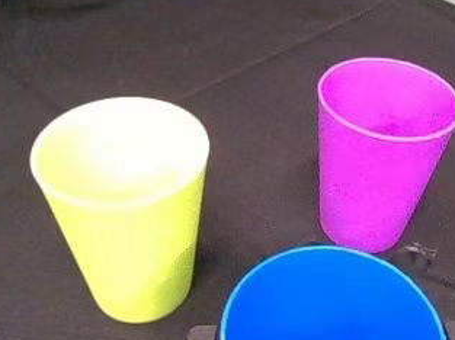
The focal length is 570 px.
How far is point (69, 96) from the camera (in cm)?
37.0
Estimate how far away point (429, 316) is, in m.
0.168
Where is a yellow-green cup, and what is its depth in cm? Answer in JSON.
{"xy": [124, 211], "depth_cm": 18.9}
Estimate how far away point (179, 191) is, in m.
0.196
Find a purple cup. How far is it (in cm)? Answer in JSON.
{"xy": [385, 153], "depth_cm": 23.6}
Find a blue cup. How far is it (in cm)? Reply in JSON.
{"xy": [332, 313], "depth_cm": 18.8}
